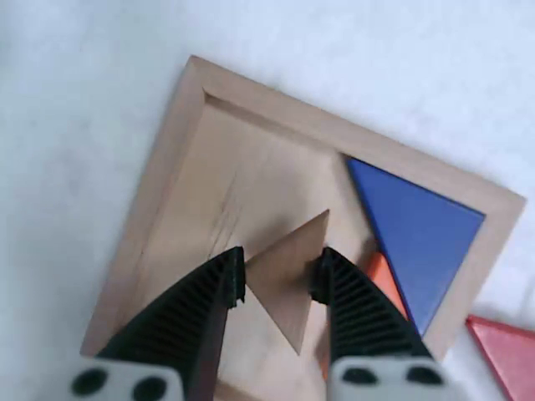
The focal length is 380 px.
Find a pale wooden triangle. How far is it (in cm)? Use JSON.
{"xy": [292, 313], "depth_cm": 11.8}
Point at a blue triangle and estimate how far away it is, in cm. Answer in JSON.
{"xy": [413, 238], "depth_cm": 12.9}
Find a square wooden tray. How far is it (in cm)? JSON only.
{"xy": [158, 179], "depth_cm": 13.9}
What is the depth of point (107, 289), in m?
0.15
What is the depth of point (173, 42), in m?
0.14
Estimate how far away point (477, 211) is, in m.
0.13
